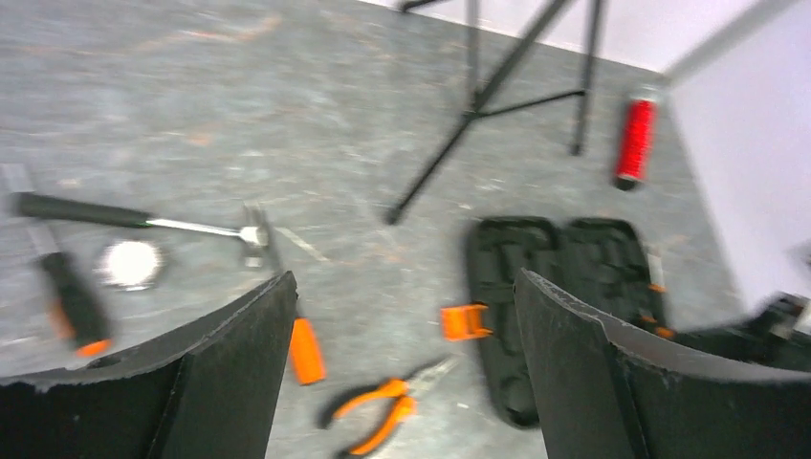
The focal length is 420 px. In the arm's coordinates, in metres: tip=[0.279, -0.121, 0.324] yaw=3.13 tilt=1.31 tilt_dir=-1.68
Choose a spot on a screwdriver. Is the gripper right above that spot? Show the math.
Screwdriver: at (76, 315)
Where the gripper would land: (306, 363)
Gap right in the image ≈ -0.192 m
Gap up in the image ≈ 0.032 m
Image right, in the arm's axes = (cos(yaw), sin(yaw)) = (cos(3.13), sin(3.13)) = (-1.000, 0.012)
Image up, in the arm's axes = (-sin(yaw), cos(yaw)) = (-0.012, -1.000)
Move = gap right * image right + gap up * image up = -0.192 * (-1.000, 0.012) + 0.032 * (-0.012, -1.000) = (0.192, -0.034) m
Target = tip + move = (0.279, -0.121) + (0.192, -0.034) = (0.471, -0.155) m
Distance to move = sqrt(0.192^2 + (-0.034)^2) = 0.195 m
Lined up (within 0.02 m)? 0.195 >= 0.02, so no
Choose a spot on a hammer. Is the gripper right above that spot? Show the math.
Hammer: at (37, 206)
Where the gripper would land: (306, 363)
Gap right in the image ≈ -0.245 m
Gap up in the image ≈ 0.125 m
Image right, in the arm's axes = (cos(yaw), sin(yaw)) = (cos(3.13), sin(3.13)) = (-1.000, 0.012)
Image up, in the arm's axes = (-sin(yaw), cos(yaw)) = (-0.012, -1.000)
Move = gap right * image right + gap up * image up = -0.245 * (-1.000, 0.012) + 0.125 * (-0.012, -1.000) = (0.243, -0.128) m
Target = tip + move = (0.279, -0.121) + (0.243, -0.128) = (0.522, -0.249) m
Distance to move = sqrt(0.243^2 + (-0.128)^2) = 0.275 m
Lined up (within 0.02 m)? 0.275 >= 0.02, so no
